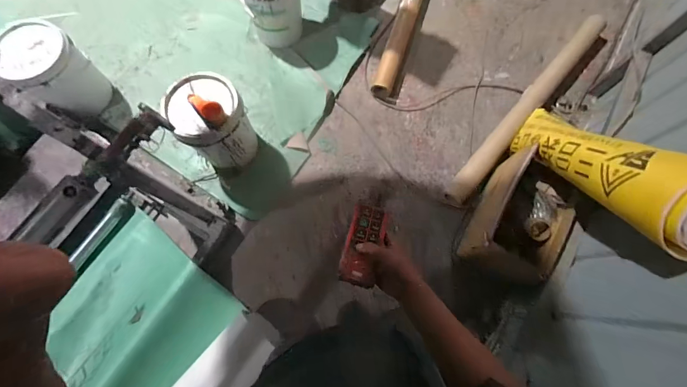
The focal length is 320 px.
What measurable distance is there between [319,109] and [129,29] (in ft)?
4.101

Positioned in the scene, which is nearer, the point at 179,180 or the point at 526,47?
the point at 179,180

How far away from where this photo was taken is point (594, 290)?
3.634ft

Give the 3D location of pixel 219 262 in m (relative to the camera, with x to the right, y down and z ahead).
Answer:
(-0.561, 0.309, 1.464)

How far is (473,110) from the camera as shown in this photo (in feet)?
5.679

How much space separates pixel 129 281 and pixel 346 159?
1144 mm

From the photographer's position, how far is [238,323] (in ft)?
4.214

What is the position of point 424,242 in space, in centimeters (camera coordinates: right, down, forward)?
(39.7, 24.1, 158.2)

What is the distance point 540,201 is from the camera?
1.376 meters

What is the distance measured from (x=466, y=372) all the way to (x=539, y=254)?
40.73 inches

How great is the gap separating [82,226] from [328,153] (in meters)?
1.147

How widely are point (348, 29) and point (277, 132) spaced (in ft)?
2.456

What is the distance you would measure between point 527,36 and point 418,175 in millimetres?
1081

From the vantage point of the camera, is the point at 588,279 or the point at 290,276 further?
the point at 290,276

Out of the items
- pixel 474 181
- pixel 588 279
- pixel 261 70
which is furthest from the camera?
pixel 261 70

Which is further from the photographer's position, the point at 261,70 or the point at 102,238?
the point at 261,70

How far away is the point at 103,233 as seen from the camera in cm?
147.7

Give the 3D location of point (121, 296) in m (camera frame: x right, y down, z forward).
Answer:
(-0.989, 0.459, 1.444)

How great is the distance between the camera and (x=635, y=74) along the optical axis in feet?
4.595

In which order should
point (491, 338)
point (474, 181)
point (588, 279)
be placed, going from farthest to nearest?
point (474, 181) → point (491, 338) → point (588, 279)

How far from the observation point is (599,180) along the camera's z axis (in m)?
0.932

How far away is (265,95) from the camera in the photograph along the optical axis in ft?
5.811

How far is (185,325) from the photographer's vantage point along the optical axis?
144.0 centimetres
